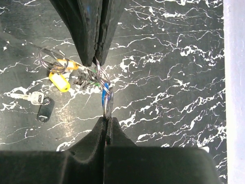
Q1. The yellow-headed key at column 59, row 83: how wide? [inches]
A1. 0.9

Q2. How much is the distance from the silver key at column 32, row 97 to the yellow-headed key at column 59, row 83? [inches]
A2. 2.1

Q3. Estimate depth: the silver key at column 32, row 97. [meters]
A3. 0.315

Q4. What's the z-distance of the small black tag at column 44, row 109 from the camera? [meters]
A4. 0.327

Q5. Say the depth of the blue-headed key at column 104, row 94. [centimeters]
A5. 13.8

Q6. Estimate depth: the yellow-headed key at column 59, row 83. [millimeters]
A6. 324

